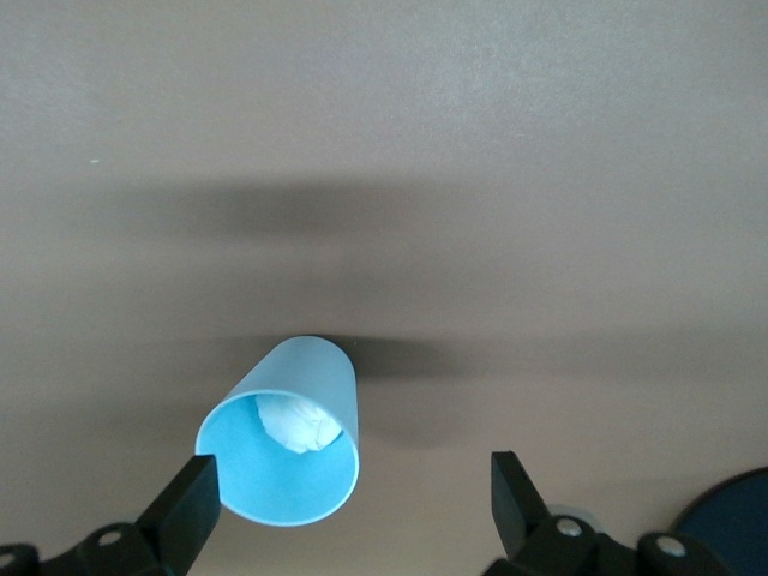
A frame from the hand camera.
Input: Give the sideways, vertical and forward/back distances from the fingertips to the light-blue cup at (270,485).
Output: 2.0 inches to the left, 2.2 inches down and 3.2 inches forward in the gripper frame.
